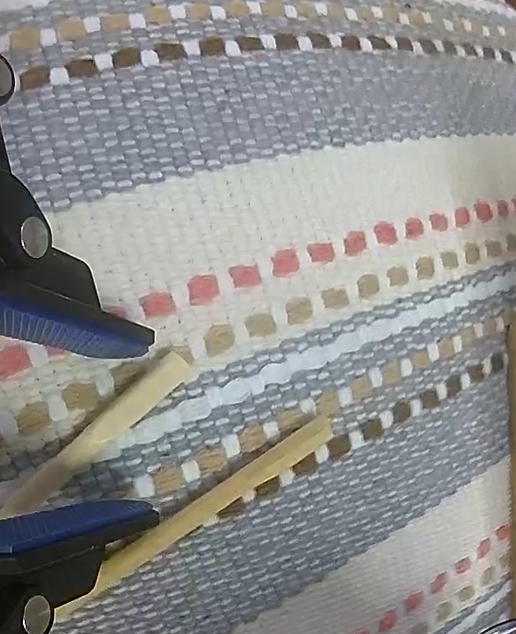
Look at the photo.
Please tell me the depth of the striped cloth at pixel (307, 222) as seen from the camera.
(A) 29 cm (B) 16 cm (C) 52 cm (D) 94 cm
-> B
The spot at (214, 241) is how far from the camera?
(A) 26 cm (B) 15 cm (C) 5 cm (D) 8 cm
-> B
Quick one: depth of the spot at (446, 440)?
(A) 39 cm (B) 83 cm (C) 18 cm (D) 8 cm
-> C
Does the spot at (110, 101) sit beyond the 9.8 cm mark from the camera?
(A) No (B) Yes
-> B
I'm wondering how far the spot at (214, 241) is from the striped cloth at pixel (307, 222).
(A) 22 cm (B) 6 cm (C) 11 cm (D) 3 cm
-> D
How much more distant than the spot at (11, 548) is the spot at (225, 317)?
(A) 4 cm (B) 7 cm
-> B
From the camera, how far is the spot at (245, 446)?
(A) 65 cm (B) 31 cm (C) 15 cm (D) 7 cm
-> C
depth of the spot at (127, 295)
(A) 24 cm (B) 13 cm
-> B
